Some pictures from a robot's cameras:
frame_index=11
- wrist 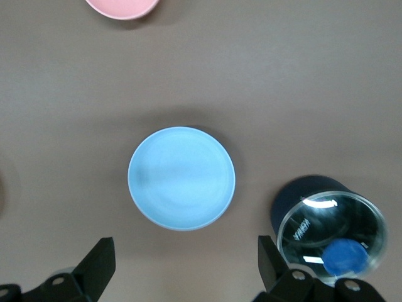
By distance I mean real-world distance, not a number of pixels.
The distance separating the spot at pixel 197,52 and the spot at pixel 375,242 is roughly 422 millimeters.
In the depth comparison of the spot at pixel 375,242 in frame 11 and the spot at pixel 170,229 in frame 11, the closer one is the spot at pixel 375,242 in frame 11.
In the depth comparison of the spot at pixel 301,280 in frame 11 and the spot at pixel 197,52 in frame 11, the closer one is the spot at pixel 301,280 in frame 11.
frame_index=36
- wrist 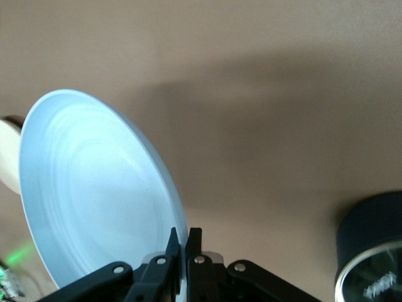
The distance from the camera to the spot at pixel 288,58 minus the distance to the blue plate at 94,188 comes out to 63 millimeters.
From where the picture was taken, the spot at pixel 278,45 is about 271 millimeters away.
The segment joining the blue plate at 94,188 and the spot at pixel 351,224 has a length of 289 millimeters.
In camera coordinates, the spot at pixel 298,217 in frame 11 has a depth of 384 millimeters.
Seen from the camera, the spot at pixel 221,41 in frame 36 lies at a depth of 295 millimeters.
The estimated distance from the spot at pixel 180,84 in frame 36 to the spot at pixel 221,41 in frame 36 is 81 millimeters.
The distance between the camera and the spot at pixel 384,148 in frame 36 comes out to 266 millimeters.
